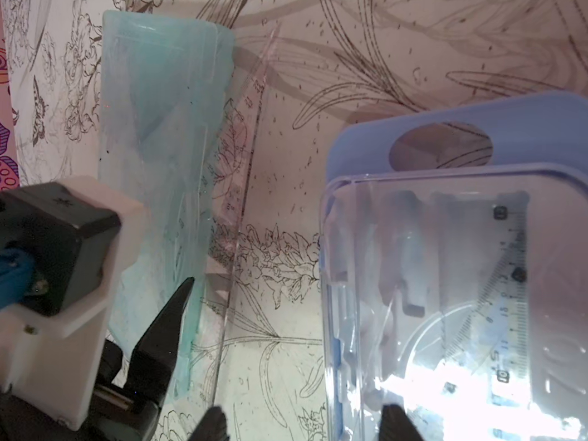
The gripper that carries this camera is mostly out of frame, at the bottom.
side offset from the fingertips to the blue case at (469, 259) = 5.8 centimetres right
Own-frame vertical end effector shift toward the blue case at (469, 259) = Up
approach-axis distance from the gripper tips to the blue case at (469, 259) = 4.9 centimetres
